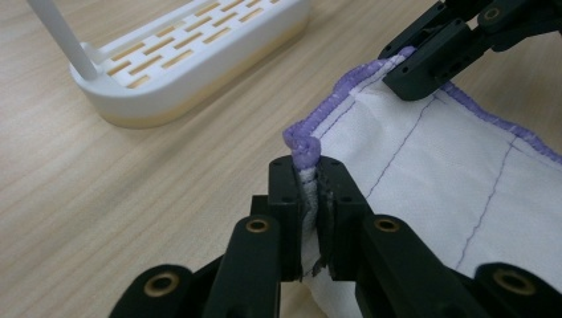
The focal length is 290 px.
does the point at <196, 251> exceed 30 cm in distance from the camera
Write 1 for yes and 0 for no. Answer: 0
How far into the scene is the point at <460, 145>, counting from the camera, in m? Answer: 0.139 m
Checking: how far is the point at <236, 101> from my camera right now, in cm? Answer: 17.0 cm
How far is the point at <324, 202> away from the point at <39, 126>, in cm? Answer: 16.4 cm
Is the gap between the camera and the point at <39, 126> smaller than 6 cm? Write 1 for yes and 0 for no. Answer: 0
